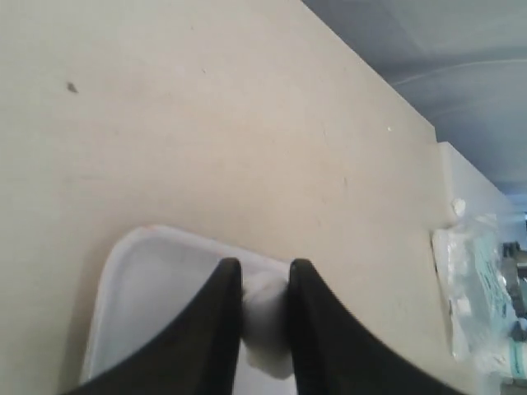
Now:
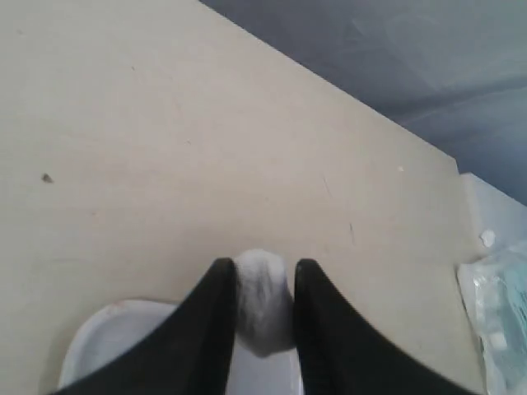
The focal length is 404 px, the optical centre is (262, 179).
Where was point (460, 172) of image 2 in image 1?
[438, 140]
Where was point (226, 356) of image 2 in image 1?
on the gripper
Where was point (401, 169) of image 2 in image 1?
[391, 131]
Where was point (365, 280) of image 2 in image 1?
[354, 231]
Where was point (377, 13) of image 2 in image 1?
out of view
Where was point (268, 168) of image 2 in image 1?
[277, 112]
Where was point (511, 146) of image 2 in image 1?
[486, 122]
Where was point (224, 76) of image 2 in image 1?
[241, 12]
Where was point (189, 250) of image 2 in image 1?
[205, 182]
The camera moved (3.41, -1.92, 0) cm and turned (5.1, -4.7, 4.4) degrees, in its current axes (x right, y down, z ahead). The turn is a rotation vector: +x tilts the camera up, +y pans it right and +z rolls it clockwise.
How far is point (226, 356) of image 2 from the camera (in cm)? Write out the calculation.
Same point in image 1: it moves with the camera, so can't triangulate
Estimated depth ≈ 10.4 cm
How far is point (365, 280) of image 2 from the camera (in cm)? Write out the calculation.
Same point in image 1: (354, 231)
Lens distortion: small
Corrected for the turn = (354, 231) rotated by (-5.1, 4.7, -4.4) degrees = (397, 261)
Shift in x = 397 - 365 = 32 px
Pixels from centre = 397 - 262 = 135 px
Depth = (focal length · move right - pixels from centre · move ahead) / shift = (404 · 3.41 - 135 · 0) / 32 = (1377.64 - 0) / 32 = 1377.64 / 32 = 43.1 cm
